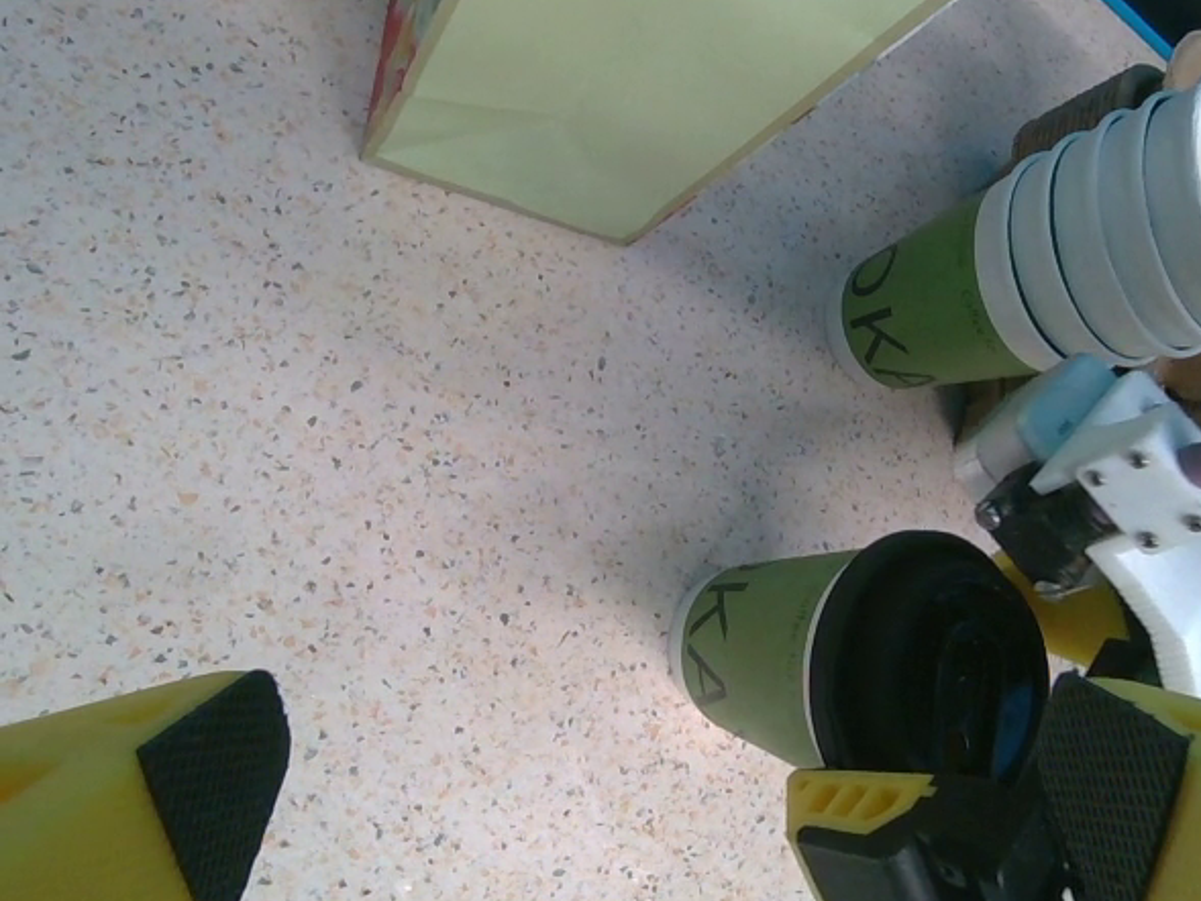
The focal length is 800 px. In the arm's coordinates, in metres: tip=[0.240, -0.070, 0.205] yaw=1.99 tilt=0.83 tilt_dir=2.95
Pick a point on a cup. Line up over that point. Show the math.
Cup: at (912, 323)
Where the gripper would land: (344, 620)
Gap right in the image ≈ 0.204 m
Gap up in the image ≈ 0.118 m
Image right, in the arm's axes = (cos(yaw), sin(yaw)) = (cos(1.99), sin(1.99)) = (-0.407, 0.913)
Image up, in the arm's axes = (-sin(yaw), cos(yaw)) = (-0.913, -0.407)
Move = gap right × image right + gap up × image up = 0.204 × (-0.407, 0.913) + 0.118 × (-0.913, -0.407) = (-0.191, 0.138) m
New position = tip + move = (0.240, -0.070) + (-0.191, 0.138) = (0.049, 0.068) m
Length of the move = √((-0.191)² + 0.138²) = 0.236 m
Lined up already (within 0.02 m)? 0.236 ≥ 0.02, so no
